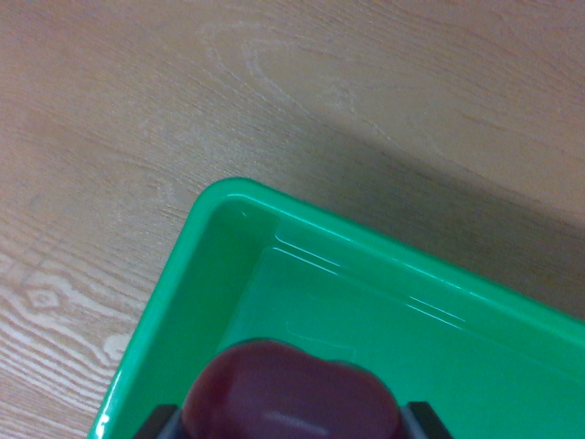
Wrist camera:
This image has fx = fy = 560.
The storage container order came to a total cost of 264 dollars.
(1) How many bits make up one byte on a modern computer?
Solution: Eight bits
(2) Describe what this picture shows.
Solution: A dark reddish-purple, glossy object is at the bottom edge, above a green plastic container on a wood-grain surface.
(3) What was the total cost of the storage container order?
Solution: 264 dollars
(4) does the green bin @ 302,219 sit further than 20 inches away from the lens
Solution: No
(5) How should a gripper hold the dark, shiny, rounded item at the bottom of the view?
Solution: Grip it gently but firmly on both sides, since its smooth surface could slip.
